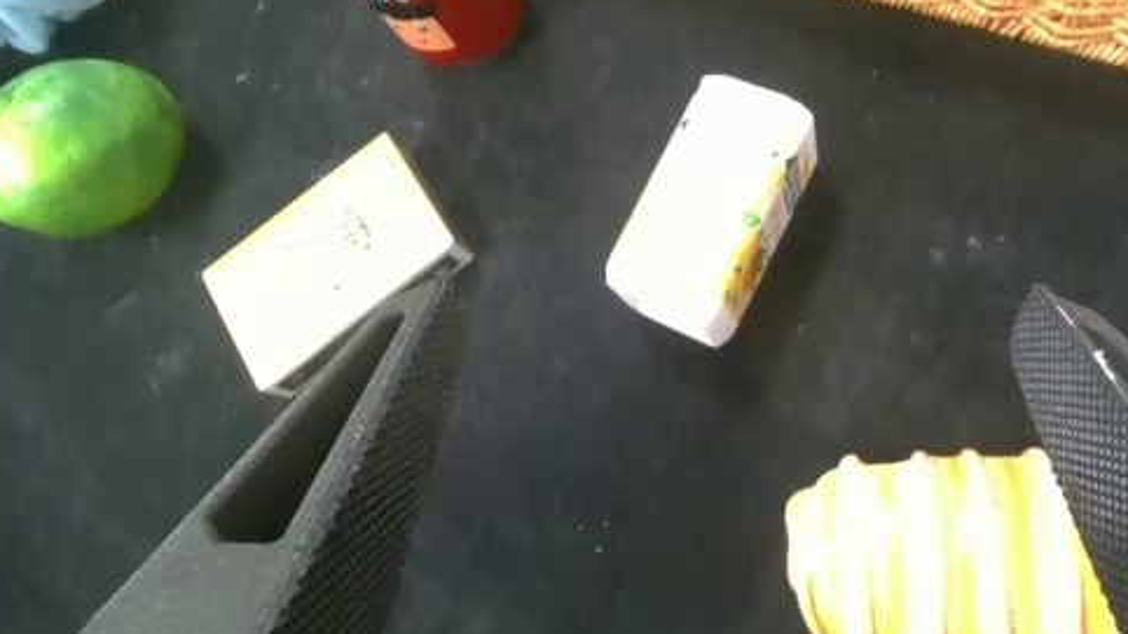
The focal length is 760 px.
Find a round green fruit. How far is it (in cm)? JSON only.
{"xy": [73, 136], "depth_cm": 29.7}
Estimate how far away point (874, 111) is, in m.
0.284
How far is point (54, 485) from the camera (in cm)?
31.9
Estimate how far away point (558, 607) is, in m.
0.266
